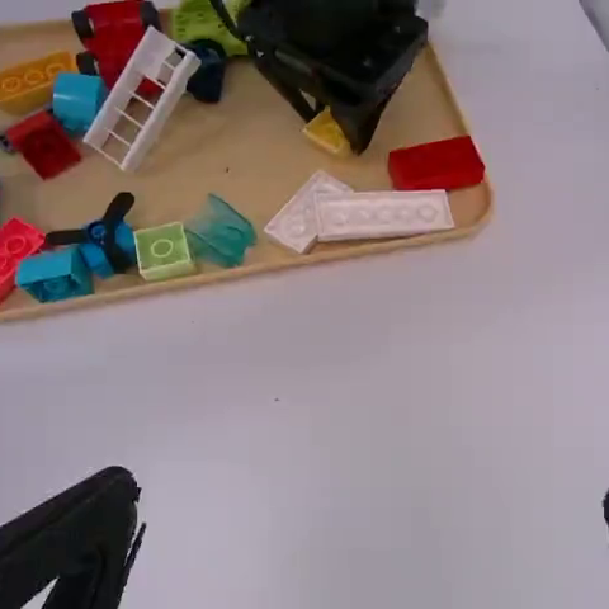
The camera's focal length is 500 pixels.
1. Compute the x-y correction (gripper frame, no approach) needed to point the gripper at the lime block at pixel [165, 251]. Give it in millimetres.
135 mm left and 33 mm down
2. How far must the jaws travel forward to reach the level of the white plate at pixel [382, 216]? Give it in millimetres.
about 269 mm
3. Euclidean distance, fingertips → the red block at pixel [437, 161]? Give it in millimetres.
about 307 mm
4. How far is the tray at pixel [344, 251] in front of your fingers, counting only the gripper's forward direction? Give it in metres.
about 0.256 m
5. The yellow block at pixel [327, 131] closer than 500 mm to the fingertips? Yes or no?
yes
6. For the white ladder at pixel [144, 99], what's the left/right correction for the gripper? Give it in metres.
0.172 m left
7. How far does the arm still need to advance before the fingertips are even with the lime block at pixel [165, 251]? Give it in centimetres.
about 23.4 cm
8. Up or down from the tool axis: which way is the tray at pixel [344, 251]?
down
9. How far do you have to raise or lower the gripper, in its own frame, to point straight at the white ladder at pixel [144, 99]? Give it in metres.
0.054 m up
